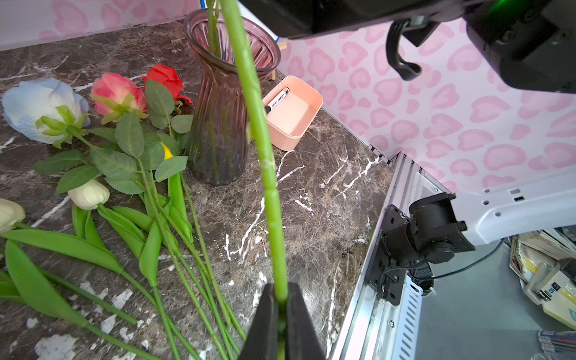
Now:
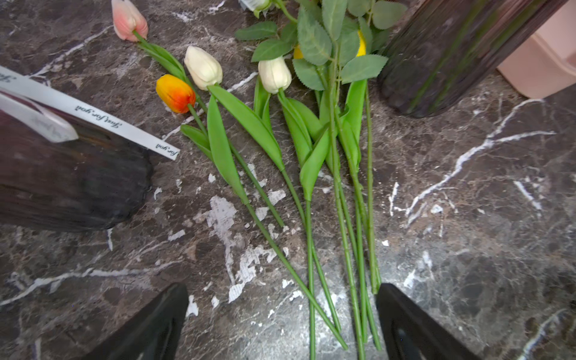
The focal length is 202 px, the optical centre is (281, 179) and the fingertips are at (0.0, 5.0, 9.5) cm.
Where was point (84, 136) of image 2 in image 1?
out of view
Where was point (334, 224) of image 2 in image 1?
[186, 292]
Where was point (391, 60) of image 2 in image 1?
[190, 155]
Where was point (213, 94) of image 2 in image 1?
[10, 238]
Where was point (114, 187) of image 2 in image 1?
out of view
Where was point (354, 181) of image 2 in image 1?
[190, 250]
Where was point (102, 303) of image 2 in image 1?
out of view
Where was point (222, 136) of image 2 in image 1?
[34, 274]
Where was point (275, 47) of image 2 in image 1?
[82, 174]
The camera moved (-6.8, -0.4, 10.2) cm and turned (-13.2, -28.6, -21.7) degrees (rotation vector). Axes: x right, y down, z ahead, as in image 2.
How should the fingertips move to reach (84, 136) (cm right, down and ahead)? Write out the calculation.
Same point in image 1: out of view, so can't triangulate
Depth by eye ≈ 14.6 cm
Right of the camera ≈ -14.3 cm
Down from the camera ≈ -2.9 cm
From the fingertips = (right, down, depth) − fingertips = (-14.3, -2.9, 14.6) − (0.0, 5.0, 9.5) = (-14.3, -7.9, 5.1) cm
Between the fingers? no
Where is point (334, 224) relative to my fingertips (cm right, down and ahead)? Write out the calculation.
Same point in image 1: (186, 292)
Lens distortion: small
Without the rotation = (186, 292) rotated by (13.2, 28.6, 21.7) degrees = (274, 211)
Disparity in x = 274 − 334 = -60 px
Pixels from centre = 274 − 281 = -7 px
Depth = (focal length × move right − pixels from centre × move ahead) / disparity = (202 × (-6.8) − (-7) × 10.2) / (-60) = (-1373.6 − (-71.4)) / (-60) = -1302.2 / (-60) = 21.7 cm
Right of the camera ≈ 5.7 cm
Down from the camera ≈ 4.6 cm
From the fingertips = (right, down, depth) − fingertips = (5.7, 4.6, 21.7) − (0.0, 5.0, 9.5) = (5.7, -0.4, 12.2) cm
Between the fingers? no
